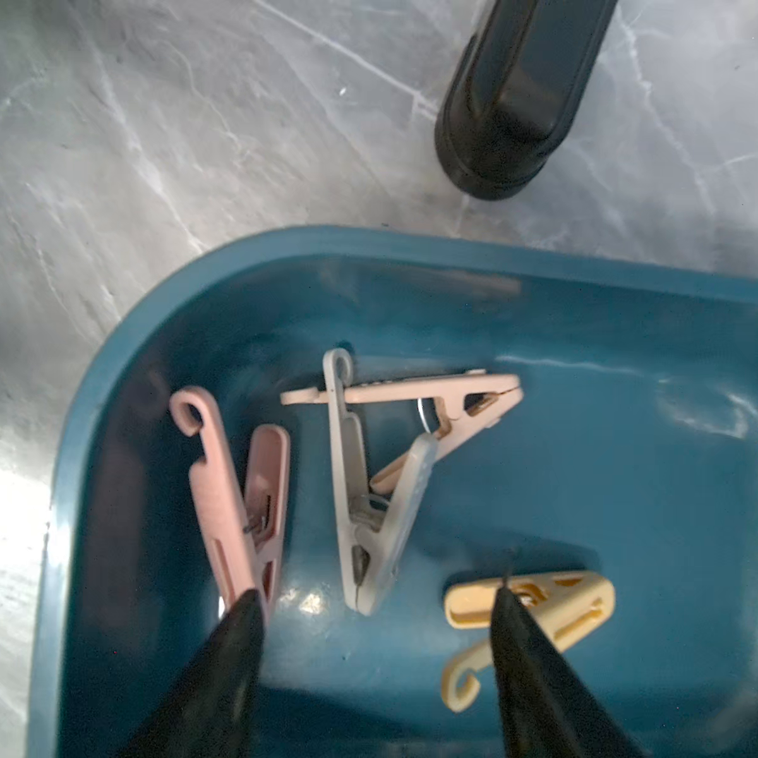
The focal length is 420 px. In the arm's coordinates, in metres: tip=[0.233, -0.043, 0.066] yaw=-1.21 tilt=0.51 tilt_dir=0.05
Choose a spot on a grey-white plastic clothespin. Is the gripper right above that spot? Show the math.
Grey-white plastic clothespin: pixel (400, 516)
Spot straight below the gripper: (360, 549)
Offset right in the image ≈ 0.011 m
Offset up in the image ≈ 0.011 m
Image right, in the arm's axes = (cos(yaw), sin(yaw)) = (cos(-1.21), sin(-1.21)) = (0.353, -0.936)
Image up, in the arm's axes = (-sin(yaw), cos(yaw)) = (0.936, 0.353)
Move = offset right × image right + offset up × image up = 0.011 × (0.353, -0.936) + 0.011 × (0.936, 0.353) = (0.014, -0.006) m
Goal = tip + move = (0.233, -0.043) + (0.014, -0.006) = (0.247, -0.049) m
Distance to move = √(0.014² + (-0.006)²) = 0.015 m
Lined up (within 0.02 m)? 0.015 < 0.02, so yes
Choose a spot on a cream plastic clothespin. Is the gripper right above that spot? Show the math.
Cream plastic clothespin: pixel (441, 400)
Spot straight below the gripper: (360, 549)
Offset right in the image ≈ 0.028 m
Offset up in the image ≈ 0.042 m
Image right, in the arm's axes = (cos(yaw), sin(yaw)) = (cos(-1.21), sin(-1.21)) = (0.353, -0.936)
Image up, in the arm's axes = (-sin(yaw), cos(yaw)) = (0.936, 0.353)
Move = offset right × image right + offset up × image up = 0.028 × (0.353, -0.936) + 0.042 × (0.936, 0.353) = (0.049, -0.011) m
Goal = tip + move = (0.233, -0.043) + (0.049, -0.011) = (0.282, -0.054) m
Distance to move = √(0.049² + (-0.011)²) = 0.050 m
Lined up (within 0.02 m)? 0.050 ≥ 0.02, so no
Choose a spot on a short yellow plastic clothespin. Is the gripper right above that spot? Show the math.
Short yellow plastic clothespin: pixel (558, 611)
Spot straight below the gripper: (360, 549)
Offset right in the image ≈ 0.064 m
Offset up in the image ≈ -0.021 m
Image right, in the arm's axes = (cos(yaw), sin(yaw)) = (cos(-1.21), sin(-1.21)) = (0.353, -0.936)
Image up, in the arm's axes = (-sin(yaw), cos(yaw)) = (0.936, 0.353)
Move = offset right × image right + offset up × image up = 0.064 × (0.353, -0.936) + (-0.021) × (0.936, 0.353) = (0.003, -0.067) m
Goal = tip + move = (0.233, -0.043) + (0.003, -0.067) = (0.236, -0.110) m
Distance to move = √(0.003² + (-0.067)²) = 0.067 m
Lined up (within 0.02 m)? 0.067 ≥ 0.02, so no
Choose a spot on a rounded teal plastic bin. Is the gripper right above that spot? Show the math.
Rounded teal plastic bin: pixel (441, 252)
Spot straight below the gripper: (360, 549)
Offset right in the image ≈ 0.010 m
Offset up in the image ≈ 0.073 m
Image right, in the arm's axes = (cos(yaw), sin(yaw)) = (cos(-1.21), sin(-1.21)) = (0.353, -0.936)
Image up, in the arm's axes = (-sin(yaw), cos(yaw)) = (0.936, 0.353)
Move = offset right × image right + offset up × image up = 0.010 × (0.353, -0.936) + 0.073 × (0.936, 0.353) = (0.072, 0.016) m
Goal = tip + move = (0.233, -0.043) + (0.072, 0.016) = (0.305, -0.027) m
Distance to move = √(0.072² + 0.016²) = 0.074 m
Lined up (within 0.02 m)? 0.074 ≥ 0.02, so no
